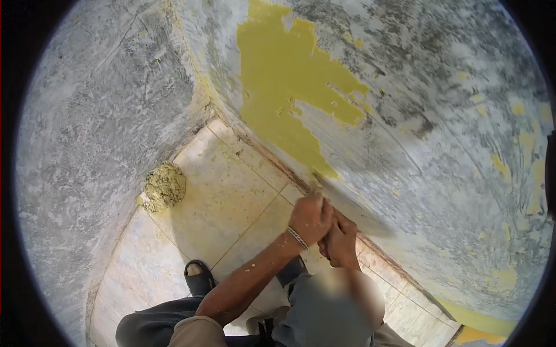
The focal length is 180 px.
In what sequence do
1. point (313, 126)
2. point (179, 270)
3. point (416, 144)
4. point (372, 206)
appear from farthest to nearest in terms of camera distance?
point (179, 270)
point (372, 206)
point (313, 126)
point (416, 144)

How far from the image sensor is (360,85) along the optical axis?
0.12 m

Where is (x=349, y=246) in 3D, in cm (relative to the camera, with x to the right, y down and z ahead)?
(11.7, 13.7, 30.6)

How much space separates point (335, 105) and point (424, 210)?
0.18 meters

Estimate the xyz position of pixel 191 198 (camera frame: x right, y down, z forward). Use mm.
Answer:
(-331, 80, 544)

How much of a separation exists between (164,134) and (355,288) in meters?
0.62

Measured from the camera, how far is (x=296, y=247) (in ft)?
1.01

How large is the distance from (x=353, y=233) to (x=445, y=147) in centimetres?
25.6

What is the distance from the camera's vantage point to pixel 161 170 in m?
0.50

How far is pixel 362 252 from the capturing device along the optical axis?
0.61 meters

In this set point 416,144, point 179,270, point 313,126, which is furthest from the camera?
point 179,270

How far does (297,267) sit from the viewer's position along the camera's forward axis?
53.0 centimetres

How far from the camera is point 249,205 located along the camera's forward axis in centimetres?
56.8

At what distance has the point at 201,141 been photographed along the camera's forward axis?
0.57 metres

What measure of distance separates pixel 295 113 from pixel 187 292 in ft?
2.34

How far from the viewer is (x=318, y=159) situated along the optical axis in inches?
12.30

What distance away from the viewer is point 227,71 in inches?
10.00

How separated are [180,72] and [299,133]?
31.4cm

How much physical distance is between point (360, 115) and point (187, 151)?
58.7 cm

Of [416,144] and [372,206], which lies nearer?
[416,144]

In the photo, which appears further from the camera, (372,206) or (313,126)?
(372,206)

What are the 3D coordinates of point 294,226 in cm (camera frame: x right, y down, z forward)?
(1.2, 9.1, 30.6)

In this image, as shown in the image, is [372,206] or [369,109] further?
[372,206]
